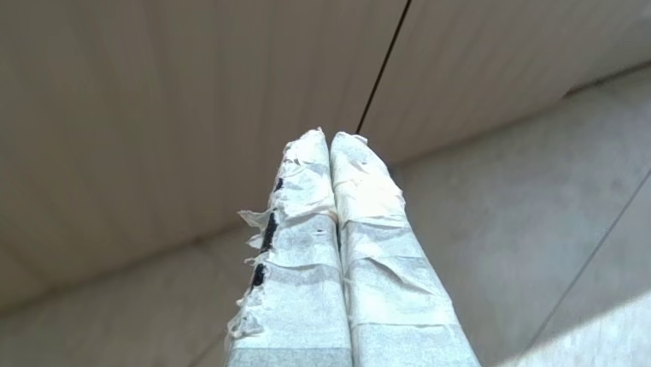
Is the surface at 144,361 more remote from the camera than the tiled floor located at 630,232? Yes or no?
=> No
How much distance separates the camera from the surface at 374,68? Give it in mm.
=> 574 millimetres
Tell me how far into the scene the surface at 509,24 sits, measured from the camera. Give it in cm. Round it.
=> 61 centimetres
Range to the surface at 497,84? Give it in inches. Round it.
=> 30 inches
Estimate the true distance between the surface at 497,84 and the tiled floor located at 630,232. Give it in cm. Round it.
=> 39 centimetres
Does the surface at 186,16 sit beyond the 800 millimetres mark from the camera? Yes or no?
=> No
